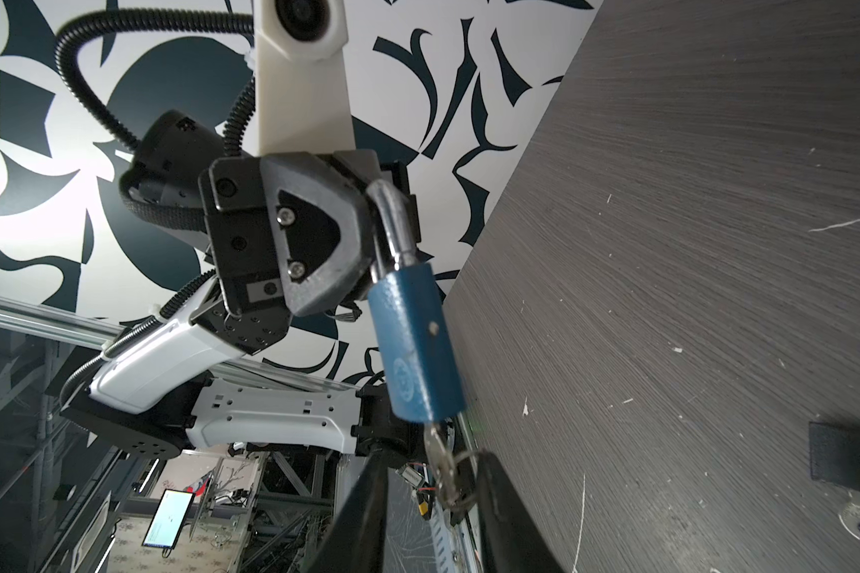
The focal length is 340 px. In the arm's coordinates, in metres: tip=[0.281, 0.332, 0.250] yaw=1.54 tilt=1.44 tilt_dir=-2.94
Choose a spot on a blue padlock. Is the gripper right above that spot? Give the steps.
Blue padlock: at (416, 346)
Where the gripper would land: (819, 558)
Error right in the image ~ 0.030 m, after correcting for the viewing angle (in raw pixels, the point is left of the landing spot)
Error up in the image ~ 0.012 m
Image right, in the arm's axes = (cos(yaw), sin(yaw)) = (cos(1.54), sin(1.54)) = (0.031, 1.000)
Image up, in the arm's axes = (-sin(yaw), cos(yaw)) = (-1.000, 0.031)
Move = error right * image right + error up * image up = 0.030 * (0.031, 1.000) + 0.012 * (-1.000, 0.031) = (-0.011, 0.030) m
Target = tip + move = (0.281, 0.332) + (-0.011, 0.030) = (0.270, 0.362) m
Length of the move = sqrt((-0.011)**2 + 0.030**2) = 0.032 m
Lined up (within 0.02 m)? 0.032 >= 0.02, so no
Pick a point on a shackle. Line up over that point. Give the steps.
Shackle: at (393, 221)
Where the gripper would land: (819, 558)
Error right in the image ~ 0.040 m, after correcting for the viewing angle (in raw pixels, the point is left of the landing spot)
Error up in the image ~ 0.037 m
Image right, in the arm's axes = (cos(yaw), sin(yaw)) = (cos(1.54), sin(1.54)) = (0.031, 1.000)
Image up, in the arm's axes = (-sin(yaw), cos(yaw)) = (-1.000, 0.031)
Move = error right * image right + error up * image up = 0.040 * (0.031, 1.000) + 0.037 * (-1.000, 0.031) = (-0.036, 0.041) m
Target = tip + move = (0.281, 0.332) + (-0.036, 0.041) = (0.245, 0.373) m
Length of the move = sqrt((-0.036)**2 + 0.041**2) = 0.055 m
Lined up to begin with (within 0.02 m)? 0.055 >= 0.02, so no
